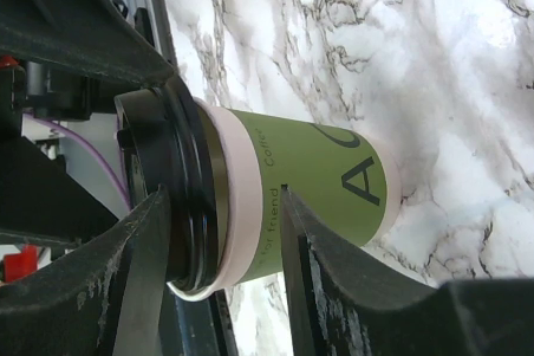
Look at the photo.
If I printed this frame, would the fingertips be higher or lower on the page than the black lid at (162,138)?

lower

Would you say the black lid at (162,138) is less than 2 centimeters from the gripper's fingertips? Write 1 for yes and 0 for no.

0

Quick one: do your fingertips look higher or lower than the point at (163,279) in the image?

higher

